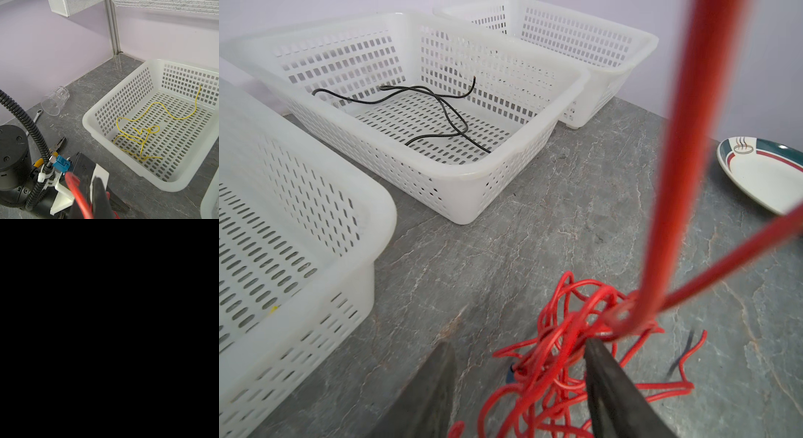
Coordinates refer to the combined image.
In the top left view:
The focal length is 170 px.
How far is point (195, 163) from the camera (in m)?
0.291
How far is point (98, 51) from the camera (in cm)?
88.4
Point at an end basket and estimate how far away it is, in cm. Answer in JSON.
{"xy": [119, 102], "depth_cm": 51.3}
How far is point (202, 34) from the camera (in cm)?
53.3
